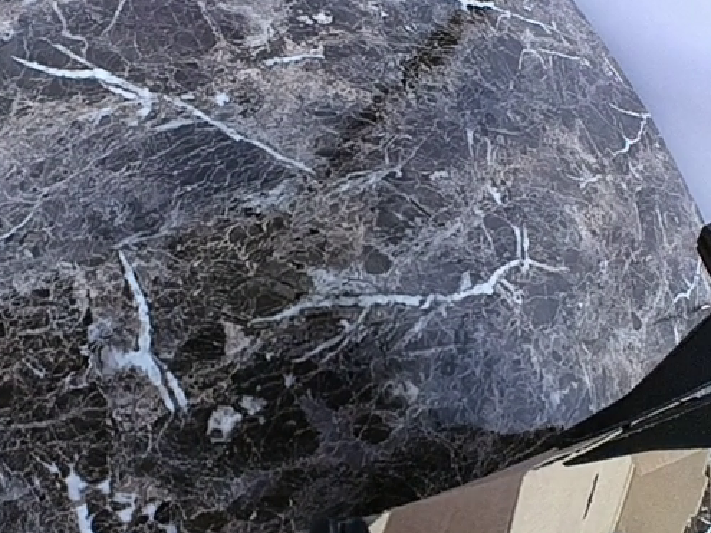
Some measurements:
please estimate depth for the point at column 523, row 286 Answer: I'd estimate 30.1cm.
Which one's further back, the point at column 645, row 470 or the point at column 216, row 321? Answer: the point at column 645, row 470
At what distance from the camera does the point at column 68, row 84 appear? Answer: Somewhere near 20.3cm.
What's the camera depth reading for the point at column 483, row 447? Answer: It's 24.7cm away.
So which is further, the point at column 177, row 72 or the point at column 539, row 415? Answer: The point at column 539, row 415, I'd say.
